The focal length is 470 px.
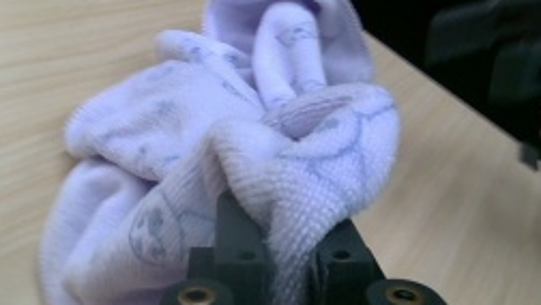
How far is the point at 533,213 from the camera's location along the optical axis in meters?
0.406

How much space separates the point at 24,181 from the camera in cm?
20.8

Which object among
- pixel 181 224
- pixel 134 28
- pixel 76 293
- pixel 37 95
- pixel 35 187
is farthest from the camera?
pixel 134 28

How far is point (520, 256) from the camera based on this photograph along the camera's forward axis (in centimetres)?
35.0

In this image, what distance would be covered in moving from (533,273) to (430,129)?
151 mm

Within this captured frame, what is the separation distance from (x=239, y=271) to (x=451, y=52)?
227 mm

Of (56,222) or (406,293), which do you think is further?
(56,222)

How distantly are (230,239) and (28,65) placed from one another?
0.237 m

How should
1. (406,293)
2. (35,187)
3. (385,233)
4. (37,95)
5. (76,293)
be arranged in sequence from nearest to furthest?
(406,293)
(76,293)
(35,187)
(37,95)
(385,233)

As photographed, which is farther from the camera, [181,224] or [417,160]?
[417,160]

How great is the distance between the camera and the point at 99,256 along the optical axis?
156 millimetres

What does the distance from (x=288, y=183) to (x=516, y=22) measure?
0.230m

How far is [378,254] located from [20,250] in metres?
0.197

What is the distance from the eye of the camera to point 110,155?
0.209 metres

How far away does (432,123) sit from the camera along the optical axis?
0.452 meters

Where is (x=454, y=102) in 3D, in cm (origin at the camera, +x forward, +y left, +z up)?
(51.1, -19.0, 5.2)

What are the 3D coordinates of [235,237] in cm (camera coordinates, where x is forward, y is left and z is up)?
(8.4, 0.7, -1.6)

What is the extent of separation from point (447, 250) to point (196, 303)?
0.284 meters

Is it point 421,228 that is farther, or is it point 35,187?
point 421,228

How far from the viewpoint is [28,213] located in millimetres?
197

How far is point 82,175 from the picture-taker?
0.683ft

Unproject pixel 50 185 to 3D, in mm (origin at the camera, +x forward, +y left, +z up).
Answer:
(212, 105, -16)

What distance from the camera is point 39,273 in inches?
7.00
